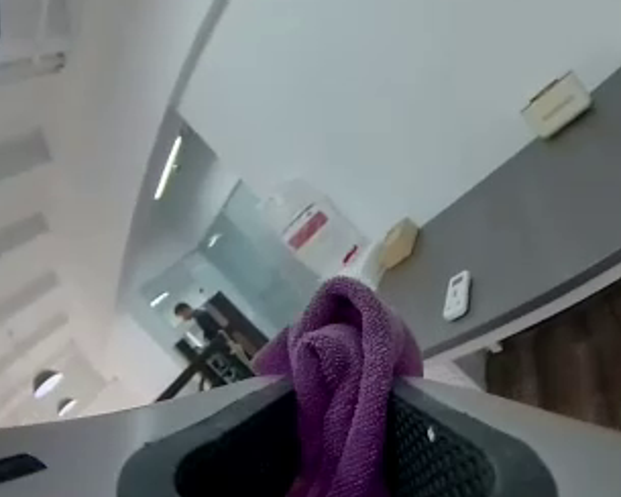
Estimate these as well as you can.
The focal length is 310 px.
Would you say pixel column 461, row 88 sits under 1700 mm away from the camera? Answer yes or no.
yes
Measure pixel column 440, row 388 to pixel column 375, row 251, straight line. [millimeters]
1132 mm
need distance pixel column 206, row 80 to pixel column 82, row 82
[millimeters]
1359 mm
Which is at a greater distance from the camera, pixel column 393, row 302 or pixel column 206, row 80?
pixel column 206, row 80
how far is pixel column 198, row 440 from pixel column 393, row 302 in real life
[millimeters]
865 mm
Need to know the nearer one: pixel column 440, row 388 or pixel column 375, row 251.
pixel column 440, row 388
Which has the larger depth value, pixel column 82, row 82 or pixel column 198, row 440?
pixel column 82, row 82
